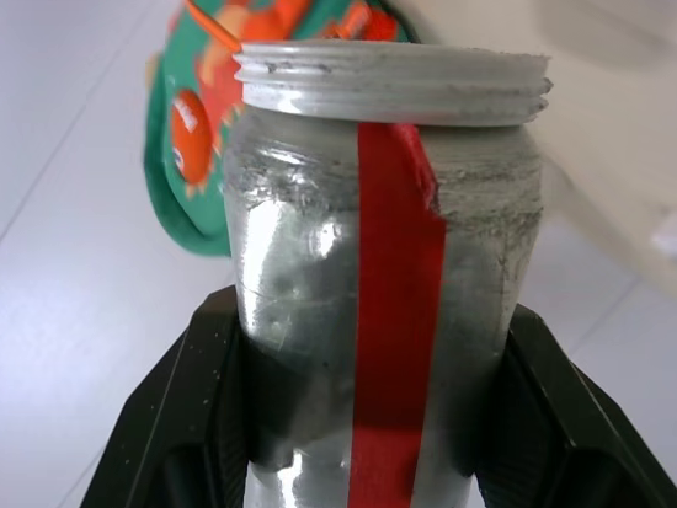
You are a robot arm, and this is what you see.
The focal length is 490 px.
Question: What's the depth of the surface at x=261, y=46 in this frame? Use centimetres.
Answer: 6.6 cm.

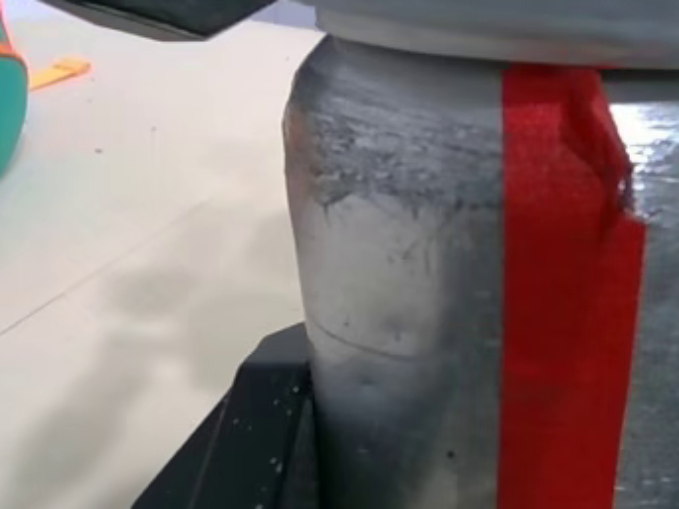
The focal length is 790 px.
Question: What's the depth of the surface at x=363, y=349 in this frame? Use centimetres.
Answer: 6.5 cm.

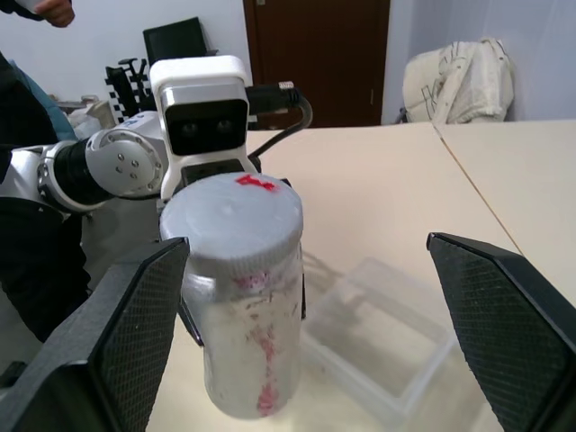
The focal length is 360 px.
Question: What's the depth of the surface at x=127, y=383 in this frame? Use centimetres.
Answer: 6.3 cm.

